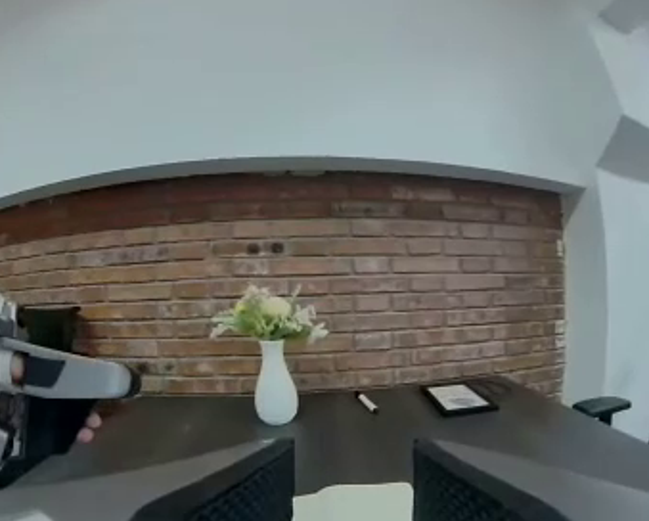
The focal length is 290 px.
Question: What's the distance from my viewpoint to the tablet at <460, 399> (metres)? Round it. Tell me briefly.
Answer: Relative to the camera, the tablet at <460, 399> sits at a depth of 0.66 m.

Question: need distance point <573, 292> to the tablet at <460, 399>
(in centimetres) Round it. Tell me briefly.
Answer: The distance from point <573, 292> to the tablet at <460, 399> is 68 cm.

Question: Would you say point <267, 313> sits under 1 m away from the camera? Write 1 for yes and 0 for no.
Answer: 1

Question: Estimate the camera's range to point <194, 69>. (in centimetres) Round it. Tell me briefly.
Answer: Along the camera's viewing axis, point <194, 69> is 78 cm out.

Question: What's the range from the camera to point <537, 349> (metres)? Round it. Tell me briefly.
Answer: The range from the camera to point <537, 349> is 0.87 m.

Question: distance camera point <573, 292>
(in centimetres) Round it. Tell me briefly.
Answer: In this image, the depth of point <573, 292> is roughly 87 cm.

